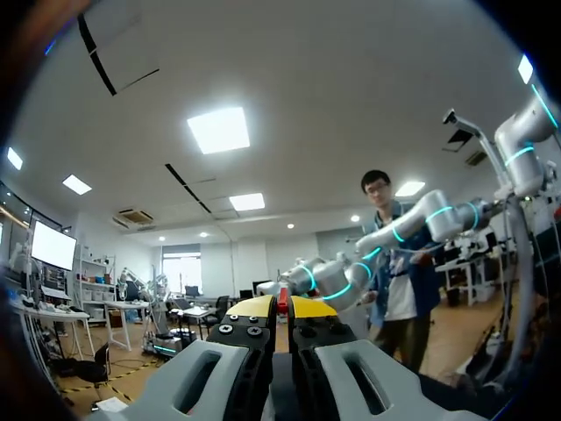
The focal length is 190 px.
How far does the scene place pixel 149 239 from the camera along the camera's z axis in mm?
4457

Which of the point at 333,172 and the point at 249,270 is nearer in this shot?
the point at 333,172

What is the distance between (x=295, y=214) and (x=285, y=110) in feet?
8.819

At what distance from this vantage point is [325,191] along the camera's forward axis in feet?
11.551

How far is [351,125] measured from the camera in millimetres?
1936

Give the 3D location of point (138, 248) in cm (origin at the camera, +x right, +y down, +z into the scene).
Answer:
(-442.1, 96.5, 430.3)

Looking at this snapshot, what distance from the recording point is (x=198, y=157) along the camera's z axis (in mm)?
2091

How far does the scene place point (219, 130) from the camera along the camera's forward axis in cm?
170.0

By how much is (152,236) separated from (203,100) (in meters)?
4.472

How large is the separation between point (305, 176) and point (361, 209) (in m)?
2.255

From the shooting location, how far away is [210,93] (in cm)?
130.3

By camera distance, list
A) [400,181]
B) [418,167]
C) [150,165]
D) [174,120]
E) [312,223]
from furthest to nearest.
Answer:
[312,223], [400,181], [418,167], [150,165], [174,120]

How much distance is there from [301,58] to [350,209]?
146.50 inches

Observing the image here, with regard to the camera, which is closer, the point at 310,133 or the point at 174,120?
the point at 174,120

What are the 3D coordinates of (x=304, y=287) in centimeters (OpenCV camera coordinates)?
(6.5, 23.1, 57.7)

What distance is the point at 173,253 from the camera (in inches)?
200.61

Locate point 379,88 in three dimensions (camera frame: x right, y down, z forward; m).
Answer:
(0.970, -1.311, 1.367)

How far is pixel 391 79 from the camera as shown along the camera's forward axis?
1231 millimetres

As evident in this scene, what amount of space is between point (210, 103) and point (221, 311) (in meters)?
3.058

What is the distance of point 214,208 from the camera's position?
11.469 feet

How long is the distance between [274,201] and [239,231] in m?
1.616

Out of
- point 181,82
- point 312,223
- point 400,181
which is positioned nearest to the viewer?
point 181,82
